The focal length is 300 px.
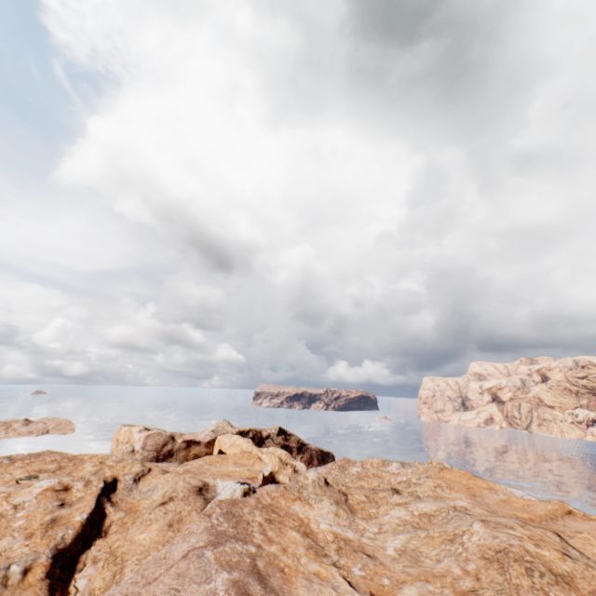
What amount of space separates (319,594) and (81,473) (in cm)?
3085

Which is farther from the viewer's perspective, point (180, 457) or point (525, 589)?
point (180, 457)

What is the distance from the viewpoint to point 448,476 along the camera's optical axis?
35.5 meters

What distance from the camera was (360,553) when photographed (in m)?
21.7

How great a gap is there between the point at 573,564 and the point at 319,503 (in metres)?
18.4

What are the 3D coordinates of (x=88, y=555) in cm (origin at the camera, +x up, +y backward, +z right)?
(-1933, -2238, -1577)

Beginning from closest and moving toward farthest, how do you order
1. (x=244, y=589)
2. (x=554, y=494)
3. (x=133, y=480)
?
(x=244, y=589), (x=133, y=480), (x=554, y=494)

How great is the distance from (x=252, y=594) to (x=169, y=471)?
2849 cm

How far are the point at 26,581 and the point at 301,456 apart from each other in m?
64.8

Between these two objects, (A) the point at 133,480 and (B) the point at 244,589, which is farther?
(A) the point at 133,480

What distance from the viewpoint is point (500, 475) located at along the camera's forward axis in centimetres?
7838

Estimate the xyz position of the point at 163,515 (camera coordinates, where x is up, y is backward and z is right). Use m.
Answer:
(-19.04, -26.09, -11.78)

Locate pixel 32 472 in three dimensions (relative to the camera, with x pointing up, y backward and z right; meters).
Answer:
(-25.29, -43.16, -38.50)

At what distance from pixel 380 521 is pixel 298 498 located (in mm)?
7823

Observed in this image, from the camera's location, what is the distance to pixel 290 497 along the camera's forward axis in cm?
2962

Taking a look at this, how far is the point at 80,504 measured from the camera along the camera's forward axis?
26969 millimetres

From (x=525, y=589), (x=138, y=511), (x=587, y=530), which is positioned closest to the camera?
(x=525, y=589)

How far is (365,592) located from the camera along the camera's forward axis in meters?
17.4

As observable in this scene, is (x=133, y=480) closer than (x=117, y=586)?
No

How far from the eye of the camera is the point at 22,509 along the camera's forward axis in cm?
2592

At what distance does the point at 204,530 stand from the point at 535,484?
286ft

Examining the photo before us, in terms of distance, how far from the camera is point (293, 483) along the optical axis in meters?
31.6

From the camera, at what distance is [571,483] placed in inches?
2928
